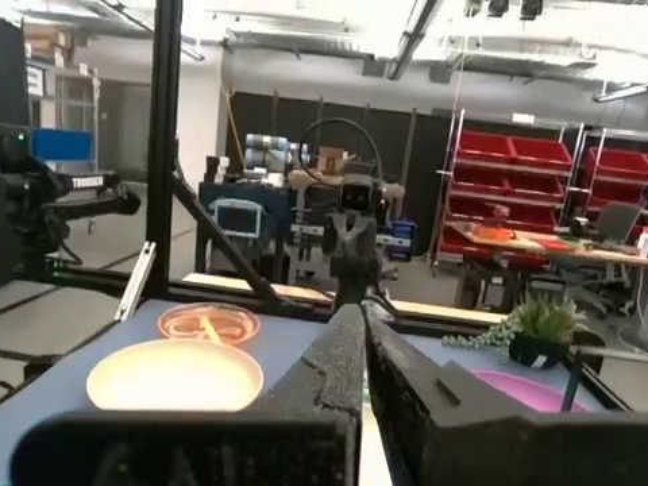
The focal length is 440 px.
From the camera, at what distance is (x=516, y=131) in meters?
4.349

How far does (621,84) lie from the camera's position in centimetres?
433.6

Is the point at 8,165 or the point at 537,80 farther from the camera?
the point at 537,80

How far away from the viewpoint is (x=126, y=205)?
101.2cm

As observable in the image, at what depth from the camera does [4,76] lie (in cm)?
256.1

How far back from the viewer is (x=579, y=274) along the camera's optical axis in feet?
12.550

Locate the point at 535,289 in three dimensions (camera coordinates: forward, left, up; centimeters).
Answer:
(281.5, -134.5, -29.8)

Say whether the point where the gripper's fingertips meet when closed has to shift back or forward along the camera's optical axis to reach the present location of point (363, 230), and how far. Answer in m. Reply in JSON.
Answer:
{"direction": "forward", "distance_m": 0.484}

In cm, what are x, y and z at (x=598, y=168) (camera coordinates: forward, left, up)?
(409.4, -254.0, 69.3)

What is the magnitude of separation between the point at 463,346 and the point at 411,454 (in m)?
0.717

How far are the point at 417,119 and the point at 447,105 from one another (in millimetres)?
369

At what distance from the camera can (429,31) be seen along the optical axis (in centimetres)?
426.3

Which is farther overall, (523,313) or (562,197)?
(562,197)

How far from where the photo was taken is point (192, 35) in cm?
465.1

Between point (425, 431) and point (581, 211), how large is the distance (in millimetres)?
4766

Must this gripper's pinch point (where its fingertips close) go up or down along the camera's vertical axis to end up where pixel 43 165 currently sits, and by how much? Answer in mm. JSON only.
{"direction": "up", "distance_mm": 157}

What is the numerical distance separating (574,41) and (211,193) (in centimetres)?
365.4

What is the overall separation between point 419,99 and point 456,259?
5.582 feet

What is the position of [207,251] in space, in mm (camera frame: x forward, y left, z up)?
(2855, 768, -58)

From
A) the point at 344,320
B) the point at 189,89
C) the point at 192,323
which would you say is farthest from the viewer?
the point at 189,89

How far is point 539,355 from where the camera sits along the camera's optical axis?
0.682 m

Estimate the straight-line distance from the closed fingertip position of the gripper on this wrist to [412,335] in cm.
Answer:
68.7

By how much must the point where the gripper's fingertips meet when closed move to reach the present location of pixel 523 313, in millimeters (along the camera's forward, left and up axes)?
(591, -308, -94)

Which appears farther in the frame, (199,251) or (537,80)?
(537,80)

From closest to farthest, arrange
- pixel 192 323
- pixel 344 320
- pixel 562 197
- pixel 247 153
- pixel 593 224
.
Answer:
pixel 344 320, pixel 192 323, pixel 247 153, pixel 593 224, pixel 562 197

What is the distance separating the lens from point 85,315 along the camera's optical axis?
8.467 feet

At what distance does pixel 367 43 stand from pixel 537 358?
437.9 centimetres
